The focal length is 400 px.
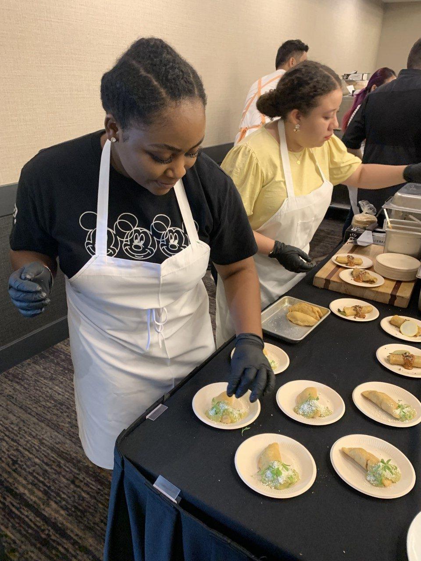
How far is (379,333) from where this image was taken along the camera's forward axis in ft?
4.30

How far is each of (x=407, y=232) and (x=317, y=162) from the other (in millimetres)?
483

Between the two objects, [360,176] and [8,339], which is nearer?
[360,176]

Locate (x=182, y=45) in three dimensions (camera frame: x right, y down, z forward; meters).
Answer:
(-0.21, -1.73, 2.95)

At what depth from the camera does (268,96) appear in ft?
5.27

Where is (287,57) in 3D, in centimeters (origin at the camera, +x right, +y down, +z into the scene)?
(69, -202, 364)

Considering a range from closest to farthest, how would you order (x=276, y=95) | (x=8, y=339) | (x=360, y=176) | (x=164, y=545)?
(x=164, y=545)
(x=276, y=95)
(x=360, y=176)
(x=8, y=339)

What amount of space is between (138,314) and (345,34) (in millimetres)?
6426

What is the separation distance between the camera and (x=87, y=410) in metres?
1.25

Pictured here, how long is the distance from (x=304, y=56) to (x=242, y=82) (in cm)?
60

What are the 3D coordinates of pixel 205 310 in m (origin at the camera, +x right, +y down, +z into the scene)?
(-0.02, 0.10, 1.33)

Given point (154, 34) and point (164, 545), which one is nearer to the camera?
point (164, 545)

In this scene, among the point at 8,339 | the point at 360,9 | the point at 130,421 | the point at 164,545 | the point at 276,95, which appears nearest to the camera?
the point at 164,545

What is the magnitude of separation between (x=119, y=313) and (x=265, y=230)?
81cm

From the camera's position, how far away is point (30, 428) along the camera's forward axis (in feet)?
6.39

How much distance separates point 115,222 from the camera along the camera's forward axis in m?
0.99

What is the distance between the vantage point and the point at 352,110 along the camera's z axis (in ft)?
13.5

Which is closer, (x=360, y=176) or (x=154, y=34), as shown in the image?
(x=360, y=176)

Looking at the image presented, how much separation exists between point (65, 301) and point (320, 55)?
15.9 feet

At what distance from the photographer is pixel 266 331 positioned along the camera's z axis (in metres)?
1.28

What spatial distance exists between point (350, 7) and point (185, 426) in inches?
268

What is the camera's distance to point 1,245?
2.12m

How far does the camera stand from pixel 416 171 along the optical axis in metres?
1.83
